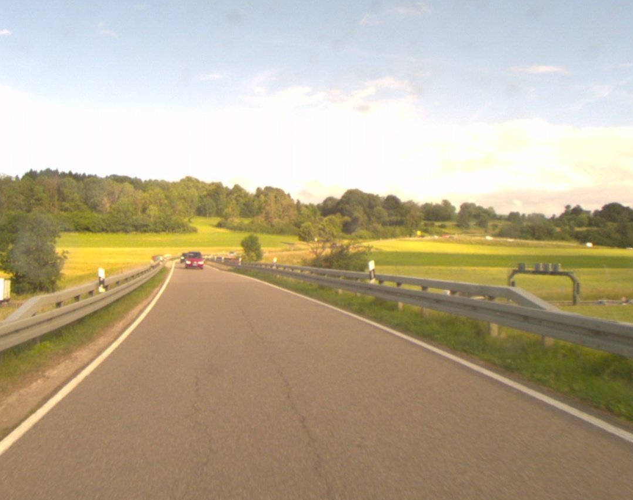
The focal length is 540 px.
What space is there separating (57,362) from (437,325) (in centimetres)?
669

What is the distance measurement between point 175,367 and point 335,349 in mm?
2818

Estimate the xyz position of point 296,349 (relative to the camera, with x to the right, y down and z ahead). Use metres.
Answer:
(-0.42, 1.69, 9.19)

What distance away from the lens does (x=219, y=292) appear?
852 inches

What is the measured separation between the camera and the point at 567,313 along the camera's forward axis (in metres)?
64.4

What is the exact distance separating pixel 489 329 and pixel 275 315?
731 centimetres

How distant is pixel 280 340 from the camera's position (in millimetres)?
10053

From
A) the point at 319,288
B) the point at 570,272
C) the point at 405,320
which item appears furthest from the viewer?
the point at 570,272

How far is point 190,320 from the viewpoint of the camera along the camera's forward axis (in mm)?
12802

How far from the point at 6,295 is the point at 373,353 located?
72528 mm

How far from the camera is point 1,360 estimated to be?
604 centimetres

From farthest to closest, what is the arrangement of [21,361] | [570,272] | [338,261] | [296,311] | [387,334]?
[570,272] → [338,261] → [296,311] → [387,334] → [21,361]

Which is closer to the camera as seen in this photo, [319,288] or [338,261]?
[319,288]

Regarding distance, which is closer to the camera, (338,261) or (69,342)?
(69,342)

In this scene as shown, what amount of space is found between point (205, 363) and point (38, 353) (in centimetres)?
281

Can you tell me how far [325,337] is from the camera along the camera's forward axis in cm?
1040

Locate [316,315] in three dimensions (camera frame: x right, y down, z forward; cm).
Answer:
(-13, 170, 1408)

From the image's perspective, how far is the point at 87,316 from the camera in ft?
32.4

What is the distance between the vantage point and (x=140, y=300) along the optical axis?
16.9 m

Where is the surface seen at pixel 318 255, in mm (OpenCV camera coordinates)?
(-271, 450, 53546)

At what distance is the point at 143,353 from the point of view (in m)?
8.69

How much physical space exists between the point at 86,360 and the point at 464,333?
248 inches
